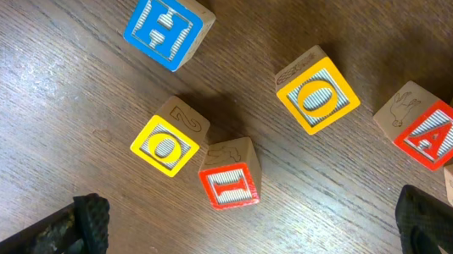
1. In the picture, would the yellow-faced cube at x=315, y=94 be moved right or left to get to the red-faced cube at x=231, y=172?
Left.
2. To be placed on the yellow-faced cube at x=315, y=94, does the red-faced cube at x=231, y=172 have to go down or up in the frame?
Up.
